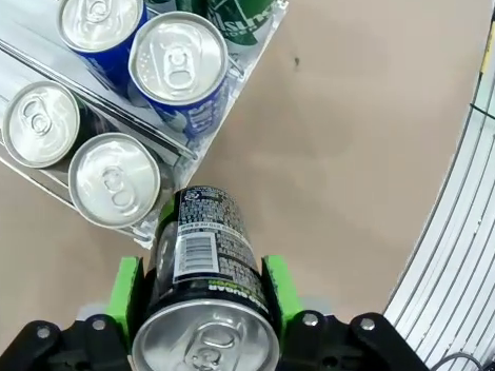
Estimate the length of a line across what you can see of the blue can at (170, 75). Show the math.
Actual span ≈ 5.0 cm
Edge pixels: (131, 75), (226, 75)
Apparent span = 226 - 131 = 95 px
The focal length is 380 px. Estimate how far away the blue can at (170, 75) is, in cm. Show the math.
Depth = focal length · actual span / apparent span = 380 · 5.0 / 95 = 20.0 cm
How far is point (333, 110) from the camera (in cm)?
33.5
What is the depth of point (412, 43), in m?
0.340
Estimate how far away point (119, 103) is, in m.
0.329
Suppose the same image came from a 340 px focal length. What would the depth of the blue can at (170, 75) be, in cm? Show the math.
Depth = focal length · actual span / apparent span = 340 · 5.0 / 95 = 17.9 cm
